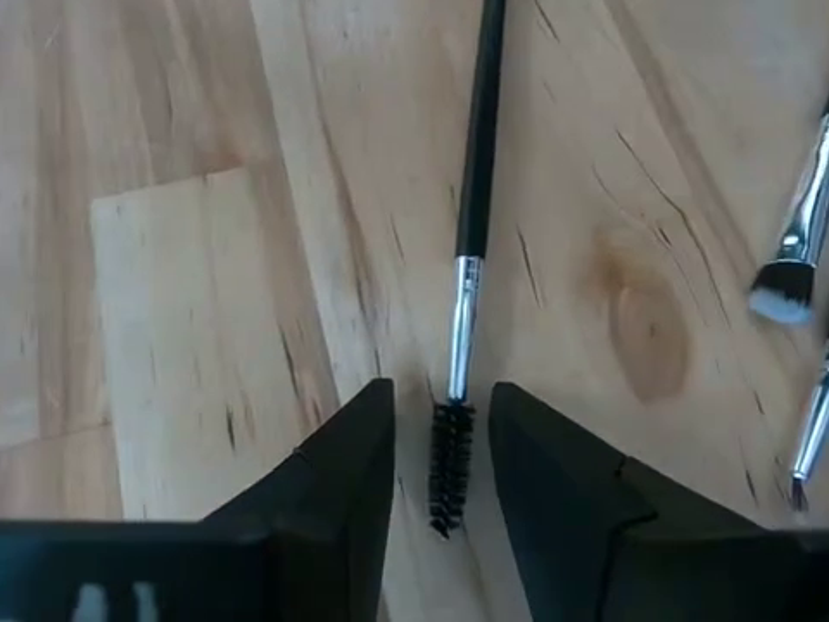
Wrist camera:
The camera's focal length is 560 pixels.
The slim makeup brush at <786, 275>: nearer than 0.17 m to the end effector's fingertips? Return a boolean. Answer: true
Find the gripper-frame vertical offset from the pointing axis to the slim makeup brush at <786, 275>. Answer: up: 0.024 m
